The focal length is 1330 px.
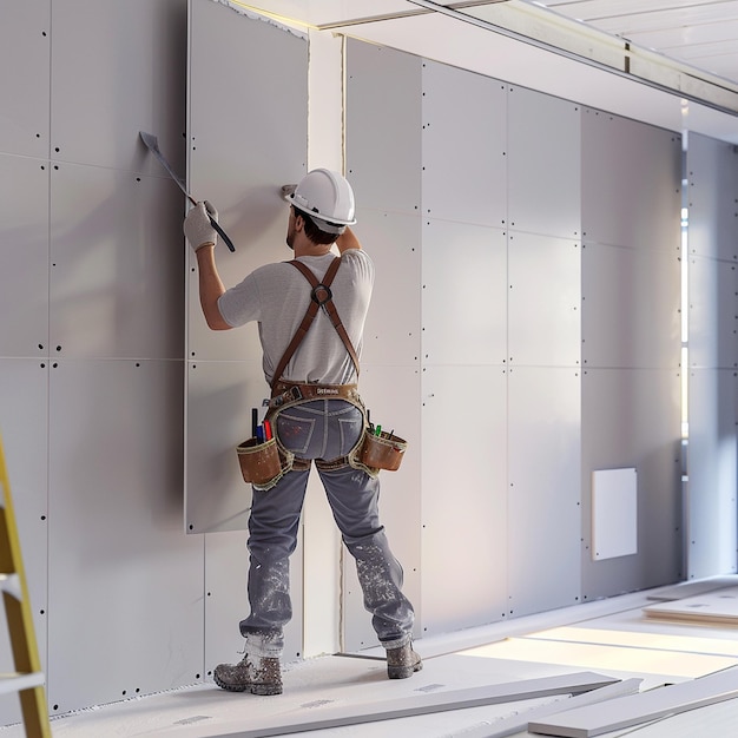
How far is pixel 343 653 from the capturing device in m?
4.88

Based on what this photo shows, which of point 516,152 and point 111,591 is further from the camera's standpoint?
point 516,152

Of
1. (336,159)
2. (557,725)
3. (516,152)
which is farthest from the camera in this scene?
(516,152)

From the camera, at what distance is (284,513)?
418 centimetres

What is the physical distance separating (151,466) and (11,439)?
54cm

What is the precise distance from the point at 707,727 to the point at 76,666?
5.95 feet

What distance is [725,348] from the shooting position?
7258mm

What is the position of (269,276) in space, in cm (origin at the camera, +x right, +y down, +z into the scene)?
(-31, -28, 410)

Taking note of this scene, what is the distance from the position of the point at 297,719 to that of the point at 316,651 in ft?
3.55

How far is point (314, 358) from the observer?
4168 mm

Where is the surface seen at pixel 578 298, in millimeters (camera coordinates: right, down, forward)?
(991, -332, 6301)

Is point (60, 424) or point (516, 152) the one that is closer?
point (60, 424)

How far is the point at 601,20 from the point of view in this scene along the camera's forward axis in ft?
17.2

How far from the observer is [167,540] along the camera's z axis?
13.8ft

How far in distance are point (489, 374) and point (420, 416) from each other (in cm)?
54

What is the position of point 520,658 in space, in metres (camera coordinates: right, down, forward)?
(0.55, 1.06, 4.87)

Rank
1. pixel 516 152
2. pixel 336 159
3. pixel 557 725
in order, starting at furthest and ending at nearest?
1. pixel 516 152
2. pixel 336 159
3. pixel 557 725

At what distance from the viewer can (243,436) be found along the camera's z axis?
14.3 ft

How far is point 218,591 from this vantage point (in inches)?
173

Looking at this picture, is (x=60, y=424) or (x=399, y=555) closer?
(x=60, y=424)

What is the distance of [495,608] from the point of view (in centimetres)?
570

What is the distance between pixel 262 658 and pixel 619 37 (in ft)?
9.83

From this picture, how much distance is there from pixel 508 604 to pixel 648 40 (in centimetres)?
247
